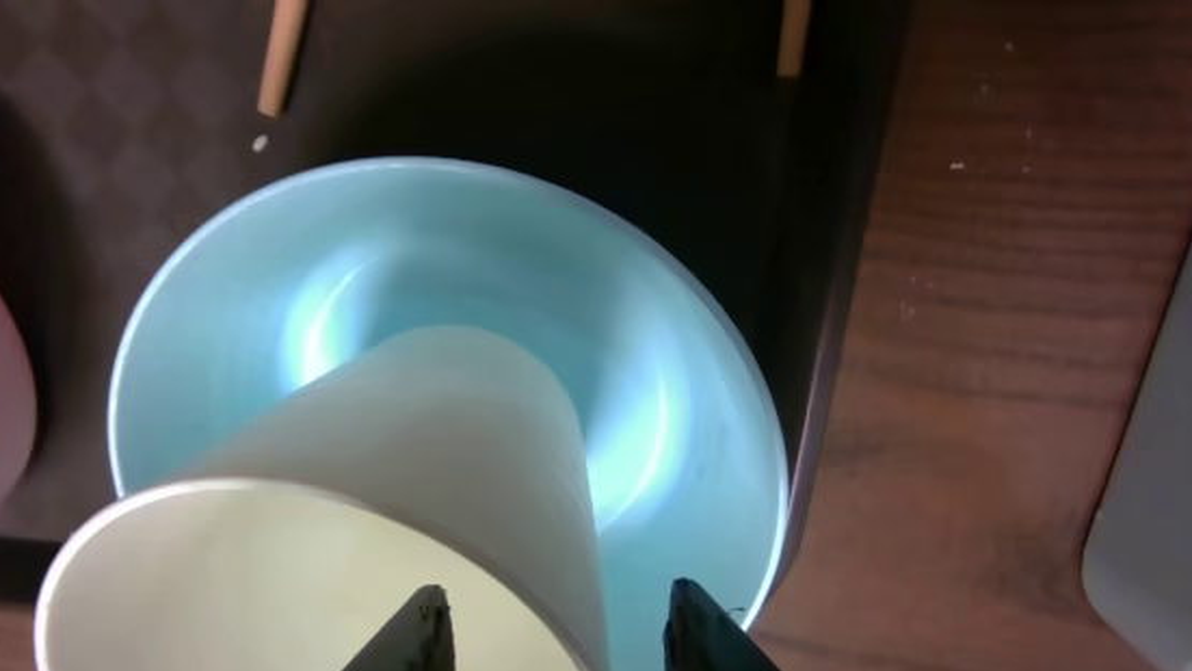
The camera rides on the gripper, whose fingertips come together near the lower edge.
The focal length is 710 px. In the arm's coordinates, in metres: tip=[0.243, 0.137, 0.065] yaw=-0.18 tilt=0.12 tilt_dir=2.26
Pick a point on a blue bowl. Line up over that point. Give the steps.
Blue bowl: at (381, 247)
Spot straight below the gripper: (575, 434)
Gap right in the picture ≈ -0.040 m
Gap up in the picture ≈ 0.042 m
Picture right, in the arm's axes = (cos(yaw), sin(yaw)) = (cos(-0.18), sin(-0.18)) = (0.984, -0.179)
Picture up, in the arm's axes = (-sin(yaw), cos(yaw)) = (0.179, 0.984)
Move = gap right × picture right + gap up × picture up = -0.040 × (0.984, -0.179) + 0.042 × (0.179, 0.984) = (-0.032, 0.048) m
Goal = tip + move = (0.243, 0.137) + (-0.032, 0.048) = (0.211, 0.185) m
Length of the move = √((-0.032)² + 0.048²) = 0.058 m
Already lined up (within 0.02 m)? 0.058 ≥ 0.02, so no
